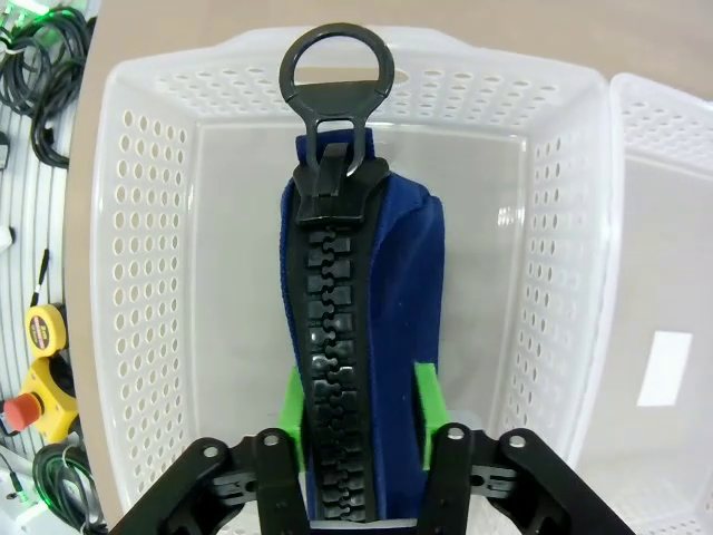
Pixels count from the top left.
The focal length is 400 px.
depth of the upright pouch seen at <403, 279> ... 14.8 cm.
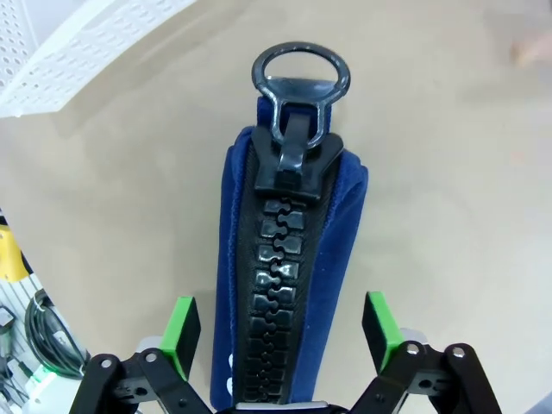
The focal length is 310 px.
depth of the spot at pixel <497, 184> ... 18.0 cm.
